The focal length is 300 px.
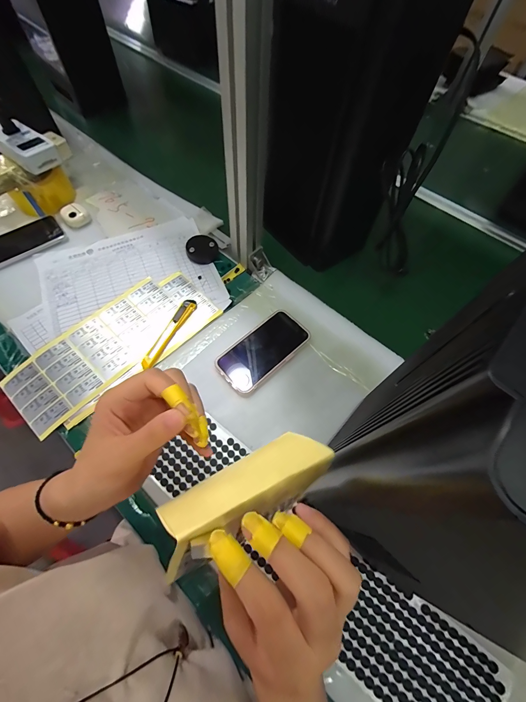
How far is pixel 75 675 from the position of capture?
0.184 m

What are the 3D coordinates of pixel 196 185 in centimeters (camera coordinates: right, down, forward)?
(-22.5, -56.4, 102.3)

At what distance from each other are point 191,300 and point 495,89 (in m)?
1.196

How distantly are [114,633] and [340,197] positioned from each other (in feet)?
1.803

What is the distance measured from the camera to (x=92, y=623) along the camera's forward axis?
21.1 centimetres

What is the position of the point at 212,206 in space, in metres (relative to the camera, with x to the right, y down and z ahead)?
(-0.180, -0.521, 1.079)

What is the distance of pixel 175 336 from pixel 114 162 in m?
0.518

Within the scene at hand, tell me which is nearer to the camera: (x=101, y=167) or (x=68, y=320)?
(x=68, y=320)

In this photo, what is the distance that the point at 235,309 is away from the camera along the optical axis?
51.9 centimetres

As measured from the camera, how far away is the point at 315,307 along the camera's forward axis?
0.515 meters

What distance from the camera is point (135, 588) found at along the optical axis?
258 mm

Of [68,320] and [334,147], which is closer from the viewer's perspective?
[334,147]

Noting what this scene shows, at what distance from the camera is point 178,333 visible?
1.629 ft

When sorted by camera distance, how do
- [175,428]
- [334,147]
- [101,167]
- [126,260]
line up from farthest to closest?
[101,167]
[126,260]
[334,147]
[175,428]

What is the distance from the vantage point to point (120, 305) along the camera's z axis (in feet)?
1.657

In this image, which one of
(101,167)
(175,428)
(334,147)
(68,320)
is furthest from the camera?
(101,167)

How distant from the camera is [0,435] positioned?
1150 millimetres

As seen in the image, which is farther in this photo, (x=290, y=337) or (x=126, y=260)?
(x=126, y=260)

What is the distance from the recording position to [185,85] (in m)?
0.854

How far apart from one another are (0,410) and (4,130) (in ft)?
3.005

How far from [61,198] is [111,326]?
373mm

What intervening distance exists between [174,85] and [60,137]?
0.439m

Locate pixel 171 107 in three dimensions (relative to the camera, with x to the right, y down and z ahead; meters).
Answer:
(-0.268, -0.711, 0.876)
